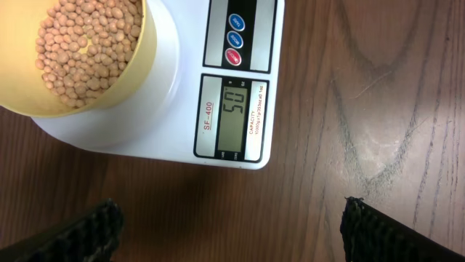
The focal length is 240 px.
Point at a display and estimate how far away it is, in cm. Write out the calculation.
Position in the image: (235, 94)
Opposite edges: (229, 150), (236, 87)
Size in the image = √((236 - 229)² + (150 - 87)²) = 63 px
Actual size ≈ 5.2 cm
Distance = focal length · actual size / size in the image = 240 · 5.2 / 63 = 19.8 cm
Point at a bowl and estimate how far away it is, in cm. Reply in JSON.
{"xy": [26, 97], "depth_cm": 15.7}
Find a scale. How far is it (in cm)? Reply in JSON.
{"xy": [194, 119], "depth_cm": 19.4}
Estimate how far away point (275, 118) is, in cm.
20.7
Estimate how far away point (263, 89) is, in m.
0.20
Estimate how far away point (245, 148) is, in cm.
19.3
